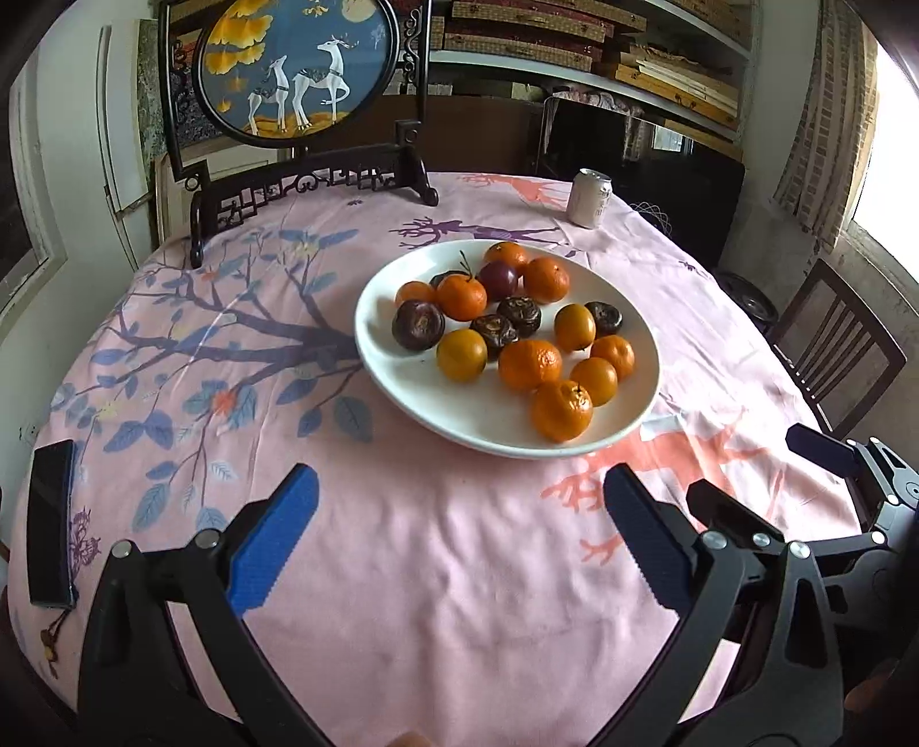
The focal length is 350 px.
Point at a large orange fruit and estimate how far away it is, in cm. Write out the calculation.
Location: (528, 364)
Edges: (498, 365), (562, 365)
Size in pixels = 562 − 498 = 64 px
Actual size ≈ 4.4 cm
Distance from the camera = focal length × actual size ÷ size in pixels = 350 × 4.4 ÷ 64 = 24.1 cm
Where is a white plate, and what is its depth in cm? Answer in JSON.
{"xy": [483, 416], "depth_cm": 24.1}
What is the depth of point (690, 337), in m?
0.335
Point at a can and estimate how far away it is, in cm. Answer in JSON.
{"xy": [591, 190], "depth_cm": 46.9}
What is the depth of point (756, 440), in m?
0.235
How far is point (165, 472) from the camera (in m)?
0.182
